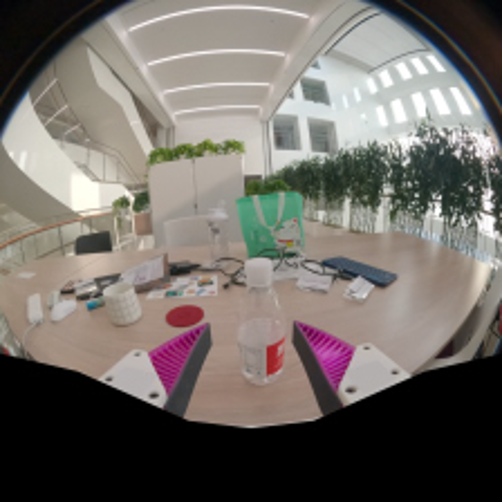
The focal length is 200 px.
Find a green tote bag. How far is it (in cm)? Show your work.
Position in the image: (272, 220)
Endpoints: (241, 228), (301, 221)
Size in pixels = √((301 - 241)² + (228 - 221)²) = 60 px
True size ≈ 23.6 cm
Depth = focal length × true size / size in pixels = 200 × 23.6 / 60 = 78.7 cm
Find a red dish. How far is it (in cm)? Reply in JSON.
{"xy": [184, 317], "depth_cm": 39.1}
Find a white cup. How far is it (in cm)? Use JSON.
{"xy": [126, 305], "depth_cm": 33.8}
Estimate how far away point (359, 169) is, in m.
2.543
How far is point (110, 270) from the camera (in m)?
0.693
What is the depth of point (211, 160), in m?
2.737
